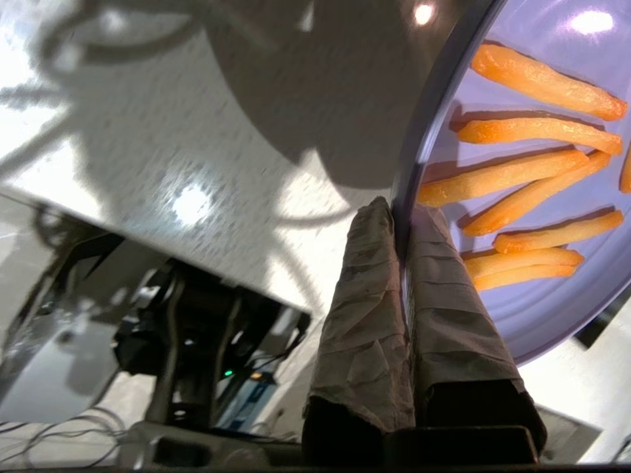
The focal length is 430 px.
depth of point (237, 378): 105.7cm.
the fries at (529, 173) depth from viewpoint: 15.4cm.
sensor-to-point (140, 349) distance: 99.2cm.
